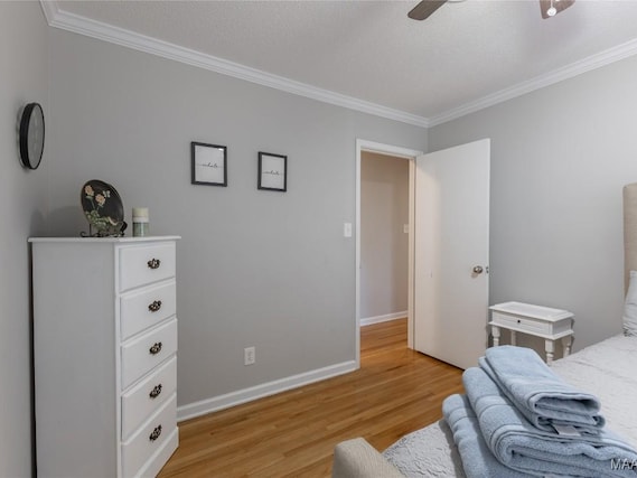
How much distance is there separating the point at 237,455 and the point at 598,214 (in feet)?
8.76

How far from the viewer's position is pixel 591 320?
7.28 ft

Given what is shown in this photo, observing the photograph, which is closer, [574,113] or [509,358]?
[509,358]

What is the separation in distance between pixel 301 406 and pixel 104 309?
4.80 ft

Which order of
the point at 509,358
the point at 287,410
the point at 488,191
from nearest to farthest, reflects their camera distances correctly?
1. the point at 509,358
2. the point at 287,410
3. the point at 488,191

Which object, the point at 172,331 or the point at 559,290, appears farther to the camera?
the point at 559,290

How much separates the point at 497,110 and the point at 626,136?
94 centimetres

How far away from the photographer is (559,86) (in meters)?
2.37

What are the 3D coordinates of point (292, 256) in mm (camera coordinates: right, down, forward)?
(-197, 140, 2592)

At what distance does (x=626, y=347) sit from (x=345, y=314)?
1.82m

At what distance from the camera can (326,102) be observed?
8.99 ft

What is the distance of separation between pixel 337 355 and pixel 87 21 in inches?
109

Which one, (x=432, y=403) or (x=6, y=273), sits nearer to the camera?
(x=6, y=273)

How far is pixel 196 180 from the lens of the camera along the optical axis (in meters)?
2.19

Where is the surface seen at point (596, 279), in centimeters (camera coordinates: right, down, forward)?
(185, 27, 220)

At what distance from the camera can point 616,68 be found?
2099 millimetres

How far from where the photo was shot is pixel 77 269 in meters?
1.46

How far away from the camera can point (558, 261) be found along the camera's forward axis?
2391 mm

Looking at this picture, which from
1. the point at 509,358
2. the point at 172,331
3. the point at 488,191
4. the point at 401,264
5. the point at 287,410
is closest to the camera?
the point at 509,358

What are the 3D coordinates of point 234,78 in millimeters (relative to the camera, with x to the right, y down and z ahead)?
(-581, -1109, 2334)

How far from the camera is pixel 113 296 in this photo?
4.73 ft

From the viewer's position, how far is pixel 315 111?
106 inches

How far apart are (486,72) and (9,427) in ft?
10.5
